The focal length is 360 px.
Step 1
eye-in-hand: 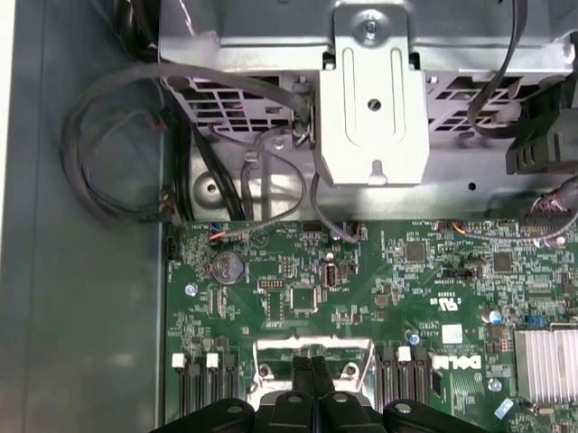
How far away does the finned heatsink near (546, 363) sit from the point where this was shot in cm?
22.1 cm
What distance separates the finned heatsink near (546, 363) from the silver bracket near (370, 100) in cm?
19.9 cm
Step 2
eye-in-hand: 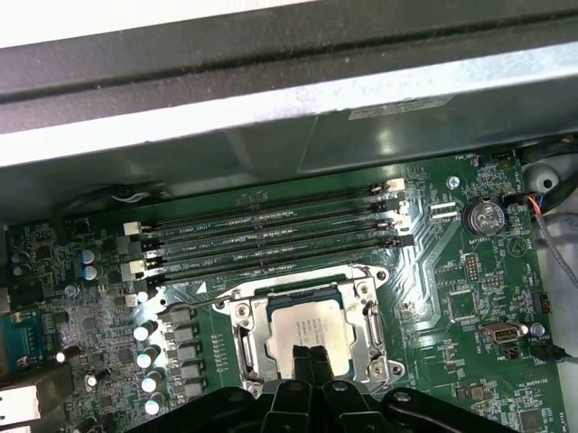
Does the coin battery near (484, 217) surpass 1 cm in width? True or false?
True
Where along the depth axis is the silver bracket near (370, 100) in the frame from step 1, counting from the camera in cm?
16.1 cm
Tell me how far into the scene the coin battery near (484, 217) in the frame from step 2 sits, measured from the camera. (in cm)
20.6 cm
